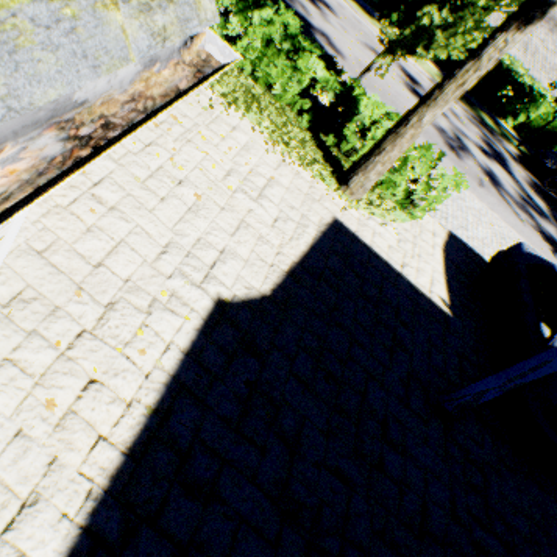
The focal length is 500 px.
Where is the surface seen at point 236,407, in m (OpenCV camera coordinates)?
(-0.51, 1.43, 5.75)

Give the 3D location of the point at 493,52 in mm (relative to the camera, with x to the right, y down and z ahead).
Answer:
(3584, -3890, 8948)

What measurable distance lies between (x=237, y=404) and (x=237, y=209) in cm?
329

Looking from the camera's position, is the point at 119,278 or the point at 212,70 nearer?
the point at 212,70

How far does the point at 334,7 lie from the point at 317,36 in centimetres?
509

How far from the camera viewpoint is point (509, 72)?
2730 cm

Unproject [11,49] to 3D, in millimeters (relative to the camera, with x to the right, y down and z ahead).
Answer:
(-724, -626, 1211)

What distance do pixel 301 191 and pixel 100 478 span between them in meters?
6.57

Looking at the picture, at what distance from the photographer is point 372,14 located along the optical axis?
23.3m

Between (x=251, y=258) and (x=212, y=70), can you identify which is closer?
(x=212, y=70)

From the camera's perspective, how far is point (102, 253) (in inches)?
222

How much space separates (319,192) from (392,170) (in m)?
2.45

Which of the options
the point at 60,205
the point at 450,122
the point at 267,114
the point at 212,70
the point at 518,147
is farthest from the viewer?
the point at 518,147

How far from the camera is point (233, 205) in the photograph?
7889 mm

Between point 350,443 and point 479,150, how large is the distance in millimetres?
16540

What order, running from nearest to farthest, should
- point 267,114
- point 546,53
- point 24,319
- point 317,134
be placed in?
point 24,319
point 267,114
point 317,134
point 546,53

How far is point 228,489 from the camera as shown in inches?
202

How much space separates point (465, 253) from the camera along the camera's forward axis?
12.9m

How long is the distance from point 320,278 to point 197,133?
3236 mm

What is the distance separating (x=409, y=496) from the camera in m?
6.84

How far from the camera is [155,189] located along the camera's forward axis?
271 inches

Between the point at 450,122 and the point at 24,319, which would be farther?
the point at 450,122

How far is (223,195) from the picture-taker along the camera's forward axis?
7.87 metres
